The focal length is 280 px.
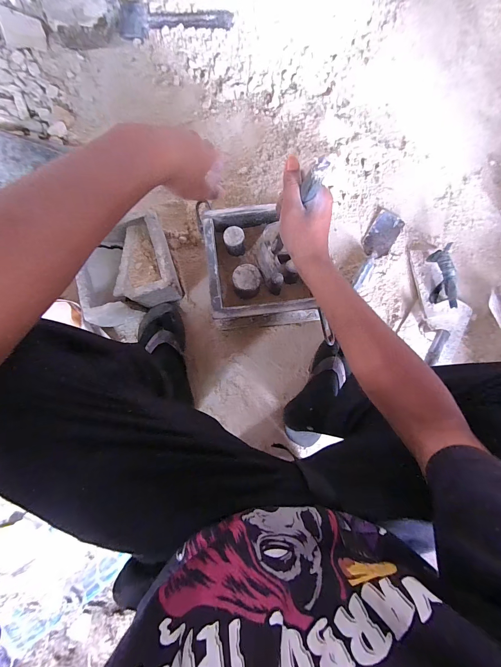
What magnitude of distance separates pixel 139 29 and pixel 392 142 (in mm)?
744

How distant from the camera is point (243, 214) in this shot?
60.3 cm

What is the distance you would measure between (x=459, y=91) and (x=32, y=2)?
3.797ft

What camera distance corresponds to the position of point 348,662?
0.188 metres

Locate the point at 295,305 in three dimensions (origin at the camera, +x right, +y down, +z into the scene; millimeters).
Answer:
(92, -57, 581)

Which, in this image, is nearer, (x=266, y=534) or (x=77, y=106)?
(x=266, y=534)

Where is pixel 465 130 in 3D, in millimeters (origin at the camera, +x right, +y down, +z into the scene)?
(588, -554, 777)

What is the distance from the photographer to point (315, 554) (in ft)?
0.886

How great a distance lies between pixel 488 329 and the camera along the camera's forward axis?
0.698 meters

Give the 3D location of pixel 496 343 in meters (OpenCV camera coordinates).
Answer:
(0.600, 0.023, 0.695)

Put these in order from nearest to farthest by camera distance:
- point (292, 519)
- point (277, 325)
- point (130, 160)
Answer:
point (130, 160), point (292, 519), point (277, 325)

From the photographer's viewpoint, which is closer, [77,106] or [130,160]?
[130,160]

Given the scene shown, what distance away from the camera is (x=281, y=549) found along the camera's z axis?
0.853ft

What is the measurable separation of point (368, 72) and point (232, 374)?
0.903 metres

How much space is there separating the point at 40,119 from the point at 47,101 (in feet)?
0.183

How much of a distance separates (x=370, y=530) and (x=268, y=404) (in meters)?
0.398

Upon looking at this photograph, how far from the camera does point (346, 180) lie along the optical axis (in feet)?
2.401

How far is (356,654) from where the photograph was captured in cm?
19.1

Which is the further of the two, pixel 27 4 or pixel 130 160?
pixel 27 4

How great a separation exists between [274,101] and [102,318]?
71.4 cm

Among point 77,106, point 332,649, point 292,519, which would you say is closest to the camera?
point 332,649

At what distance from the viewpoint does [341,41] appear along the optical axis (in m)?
0.775

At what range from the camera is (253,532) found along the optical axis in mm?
261
